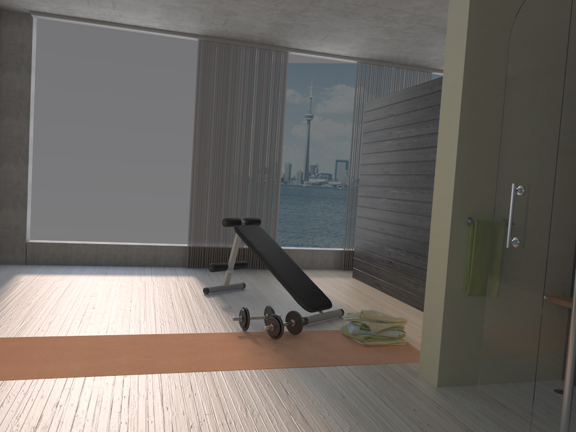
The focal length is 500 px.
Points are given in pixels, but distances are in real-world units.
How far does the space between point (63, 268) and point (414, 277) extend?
12.4 ft

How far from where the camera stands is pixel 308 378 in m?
2.84

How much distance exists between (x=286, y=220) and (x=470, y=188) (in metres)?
33.7

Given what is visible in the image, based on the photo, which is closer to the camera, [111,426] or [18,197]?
[111,426]

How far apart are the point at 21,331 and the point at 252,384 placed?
1725mm

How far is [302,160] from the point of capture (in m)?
36.0

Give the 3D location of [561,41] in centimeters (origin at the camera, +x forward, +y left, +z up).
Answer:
(212, -116, 74)

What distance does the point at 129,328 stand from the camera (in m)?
3.56

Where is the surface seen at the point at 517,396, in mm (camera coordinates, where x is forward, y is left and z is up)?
(2267, -1044, -819)

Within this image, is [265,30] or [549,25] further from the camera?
[265,30]

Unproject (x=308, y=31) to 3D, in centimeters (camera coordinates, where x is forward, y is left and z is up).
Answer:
(544, -22, 201)

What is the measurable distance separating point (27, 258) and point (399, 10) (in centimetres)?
473

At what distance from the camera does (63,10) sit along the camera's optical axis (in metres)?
5.24

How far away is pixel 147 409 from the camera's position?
2.34 meters

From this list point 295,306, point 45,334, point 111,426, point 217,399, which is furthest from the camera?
point 295,306

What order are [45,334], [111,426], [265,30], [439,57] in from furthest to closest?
[439,57], [265,30], [45,334], [111,426]

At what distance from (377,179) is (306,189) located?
3045 centimetres

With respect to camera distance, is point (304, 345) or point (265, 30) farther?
point (265, 30)

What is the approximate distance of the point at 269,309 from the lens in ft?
12.3

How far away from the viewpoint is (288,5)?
469 cm

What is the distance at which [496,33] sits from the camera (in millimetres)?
2756

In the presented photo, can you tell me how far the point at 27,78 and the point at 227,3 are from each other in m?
2.46

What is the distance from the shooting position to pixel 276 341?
137 inches
